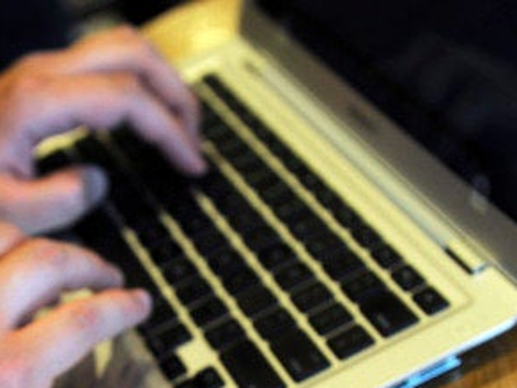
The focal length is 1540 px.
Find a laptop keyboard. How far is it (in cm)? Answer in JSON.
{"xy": [246, 261], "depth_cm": 95.9}
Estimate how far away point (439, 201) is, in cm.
95.2
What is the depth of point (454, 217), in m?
0.94
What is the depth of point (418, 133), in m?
0.97
